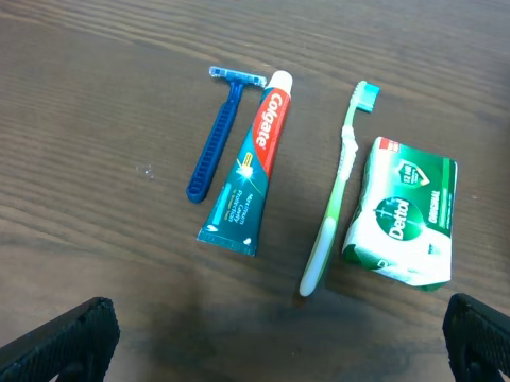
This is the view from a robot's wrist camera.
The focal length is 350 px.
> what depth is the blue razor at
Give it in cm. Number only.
27.1
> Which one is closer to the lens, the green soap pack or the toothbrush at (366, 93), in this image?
green soap pack
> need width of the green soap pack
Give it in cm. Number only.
5.2
